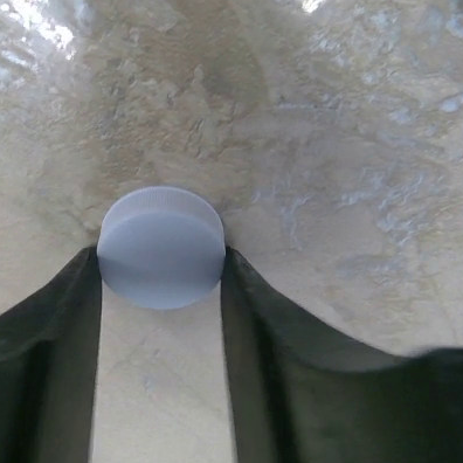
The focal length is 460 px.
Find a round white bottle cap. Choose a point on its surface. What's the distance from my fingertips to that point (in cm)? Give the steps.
Where the fingertips would meet: pixel (162, 257), depth ~ 14.9 cm
Round white bottle cap: pixel (161, 242), depth ~ 13.2 cm
Forward = object depth - fingertip depth = 13.2 - 14.9 = -1.7 cm
Right of the fingertips ~ 0.0 cm
Down from the fingertips ~ -0.6 cm
Straight-line distance = sqrt(forward**2 + right**2 + down**2) = sqrt((-1.7)**2 + 0.0**2 + (-0.6)**2) = 1.8 cm
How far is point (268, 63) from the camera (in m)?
0.116
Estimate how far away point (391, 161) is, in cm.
13.1
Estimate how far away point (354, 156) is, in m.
0.130
